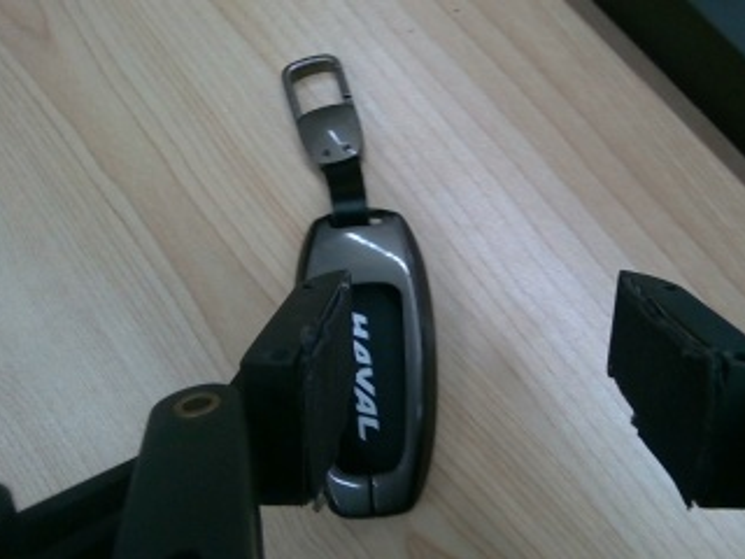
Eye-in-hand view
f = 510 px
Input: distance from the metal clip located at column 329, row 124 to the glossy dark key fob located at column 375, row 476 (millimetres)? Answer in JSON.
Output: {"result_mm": 111}
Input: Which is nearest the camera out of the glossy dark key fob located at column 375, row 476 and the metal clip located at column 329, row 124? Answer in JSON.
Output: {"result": "glossy dark key fob"}
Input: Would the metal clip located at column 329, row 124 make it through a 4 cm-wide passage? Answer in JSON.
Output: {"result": true}
